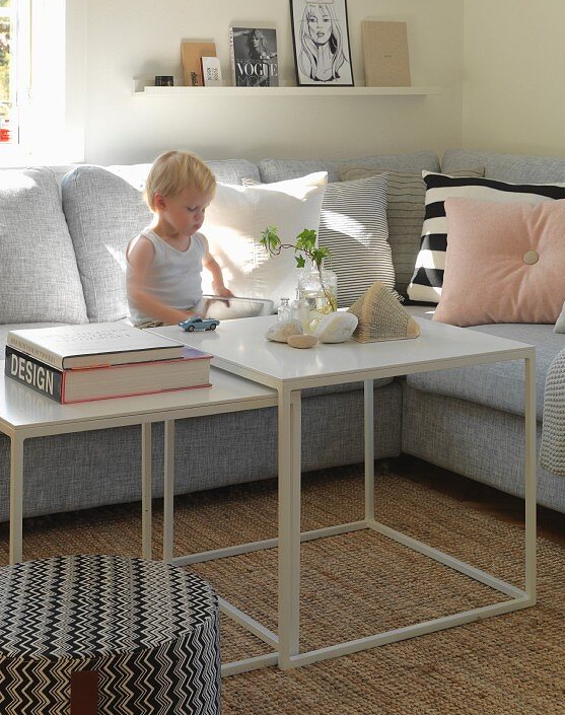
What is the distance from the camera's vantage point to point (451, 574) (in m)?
2.74

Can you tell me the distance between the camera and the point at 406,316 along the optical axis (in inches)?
101

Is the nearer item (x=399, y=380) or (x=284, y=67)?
(x=399, y=380)

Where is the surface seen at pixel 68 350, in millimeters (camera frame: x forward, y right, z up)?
(2133, -368, 13)

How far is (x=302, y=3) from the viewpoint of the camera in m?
4.13

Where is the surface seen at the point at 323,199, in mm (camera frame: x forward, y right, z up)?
(3647, 121, 470)

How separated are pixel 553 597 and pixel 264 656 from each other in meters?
0.68

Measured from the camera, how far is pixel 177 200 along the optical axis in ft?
9.88

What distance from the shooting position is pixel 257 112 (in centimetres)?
412

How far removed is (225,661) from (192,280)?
1.16 m

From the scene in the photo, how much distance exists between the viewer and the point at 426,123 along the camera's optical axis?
450 cm

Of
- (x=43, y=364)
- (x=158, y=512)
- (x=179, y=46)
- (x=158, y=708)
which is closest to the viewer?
(x=158, y=708)

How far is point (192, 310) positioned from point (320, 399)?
1.41 ft

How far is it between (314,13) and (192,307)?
1.50 metres

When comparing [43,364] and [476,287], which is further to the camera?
[476,287]

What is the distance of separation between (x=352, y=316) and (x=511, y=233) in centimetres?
102

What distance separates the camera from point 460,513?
3150mm

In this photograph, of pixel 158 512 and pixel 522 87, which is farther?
pixel 522 87

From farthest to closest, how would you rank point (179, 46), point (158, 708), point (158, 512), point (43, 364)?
1. point (179, 46)
2. point (158, 512)
3. point (43, 364)
4. point (158, 708)

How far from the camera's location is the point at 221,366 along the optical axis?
7.84ft

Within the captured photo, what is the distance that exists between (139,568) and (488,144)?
115 inches

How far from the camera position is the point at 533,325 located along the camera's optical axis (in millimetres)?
3287

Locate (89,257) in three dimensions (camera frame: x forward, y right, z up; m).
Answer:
(3.48, -0.54, 0.28)
